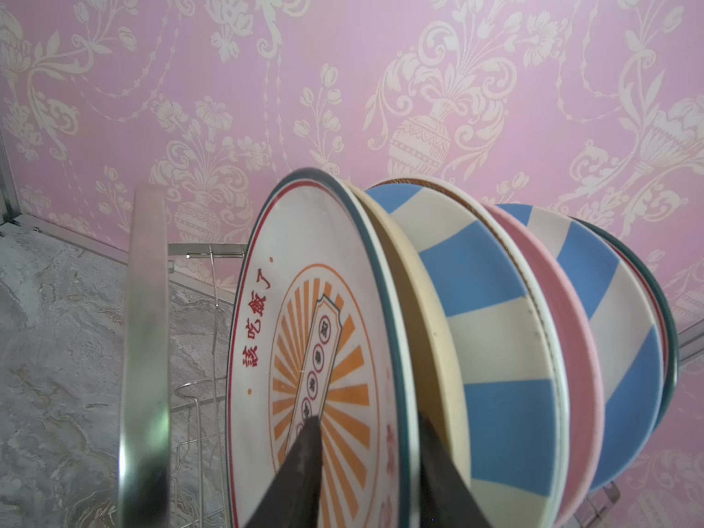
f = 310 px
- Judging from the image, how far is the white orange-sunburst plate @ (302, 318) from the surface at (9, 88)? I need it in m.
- 0.601 meters.
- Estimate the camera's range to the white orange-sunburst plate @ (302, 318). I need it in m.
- 0.173 meters.
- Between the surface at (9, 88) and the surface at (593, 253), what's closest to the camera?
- The surface at (593, 253).
